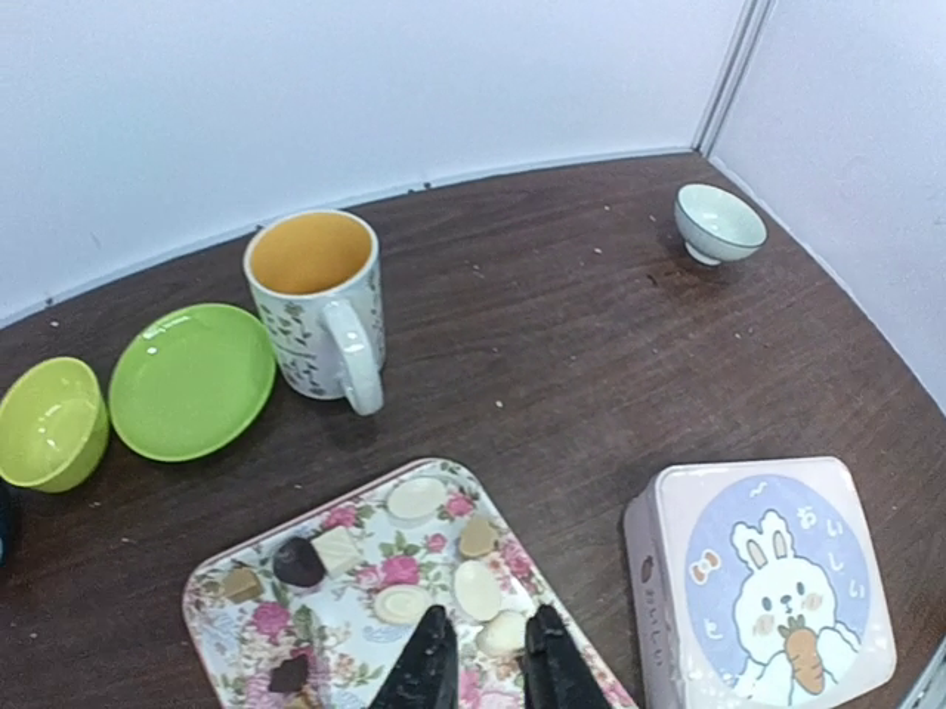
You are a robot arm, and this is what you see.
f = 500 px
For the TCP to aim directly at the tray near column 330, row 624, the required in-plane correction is 99 mm to the left and 171 mm down.
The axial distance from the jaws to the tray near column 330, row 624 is 119 mm.
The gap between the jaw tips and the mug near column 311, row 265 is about 306 mm.
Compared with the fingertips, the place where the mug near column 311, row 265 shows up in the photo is higher.
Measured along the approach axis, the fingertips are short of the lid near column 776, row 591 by 120 mm.
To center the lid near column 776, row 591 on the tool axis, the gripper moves 186 mm to the right and 154 mm down.
